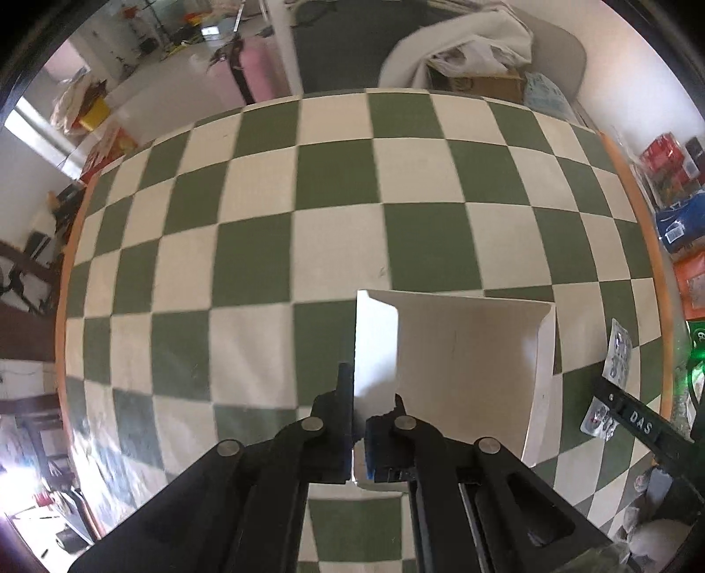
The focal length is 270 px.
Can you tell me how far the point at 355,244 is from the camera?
0.738ft

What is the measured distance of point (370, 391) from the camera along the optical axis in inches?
3.93

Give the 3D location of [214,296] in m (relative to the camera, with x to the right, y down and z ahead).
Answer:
(-0.126, -0.005, 0.221)

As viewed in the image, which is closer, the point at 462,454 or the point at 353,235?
the point at 462,454

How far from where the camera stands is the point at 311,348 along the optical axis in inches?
8.24

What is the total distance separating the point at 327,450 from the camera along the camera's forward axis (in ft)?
0.239

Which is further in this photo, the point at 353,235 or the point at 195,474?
the point at 353,235

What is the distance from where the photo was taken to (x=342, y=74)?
71.8 centimetres

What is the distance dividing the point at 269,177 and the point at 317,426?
24.7cm

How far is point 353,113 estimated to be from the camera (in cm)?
25.9

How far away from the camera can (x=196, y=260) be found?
22.9 cm

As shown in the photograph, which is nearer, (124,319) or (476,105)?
(124,319)

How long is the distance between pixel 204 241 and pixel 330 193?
0.436ft

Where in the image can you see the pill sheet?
(617, 357)

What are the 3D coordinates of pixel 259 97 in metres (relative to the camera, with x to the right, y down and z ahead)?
(-0.419, -0.911, 0.882)

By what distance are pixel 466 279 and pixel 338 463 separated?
190 mm

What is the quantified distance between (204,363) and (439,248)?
231 mm

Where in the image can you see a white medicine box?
(467, 366)

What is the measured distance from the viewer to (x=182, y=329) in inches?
8.51
